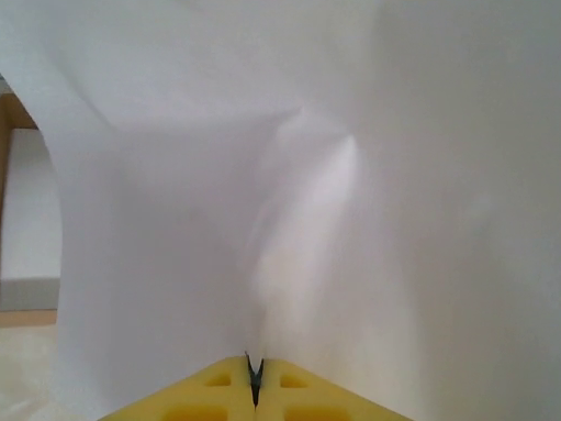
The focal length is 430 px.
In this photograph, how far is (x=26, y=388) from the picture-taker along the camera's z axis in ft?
1.105

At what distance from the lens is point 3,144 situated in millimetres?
395

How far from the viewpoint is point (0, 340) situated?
0.345 m

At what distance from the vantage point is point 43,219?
392 mm

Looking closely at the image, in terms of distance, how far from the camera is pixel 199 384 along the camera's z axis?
7.7 centimetres

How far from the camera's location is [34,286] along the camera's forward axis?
14.34 inches

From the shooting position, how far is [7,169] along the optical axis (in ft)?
1.310

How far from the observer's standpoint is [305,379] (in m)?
0.080

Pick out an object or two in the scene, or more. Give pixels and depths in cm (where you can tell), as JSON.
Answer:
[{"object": "cardboard box", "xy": [1, 155], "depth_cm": 39.2}, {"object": "white paper sheet", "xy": [370, 177]}]

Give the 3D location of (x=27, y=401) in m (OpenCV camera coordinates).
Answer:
(-0.207, 0.156, 0.333)

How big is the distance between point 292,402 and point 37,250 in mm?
379

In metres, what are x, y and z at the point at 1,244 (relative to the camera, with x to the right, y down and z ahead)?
(-0.250, 0.030, 0.368)
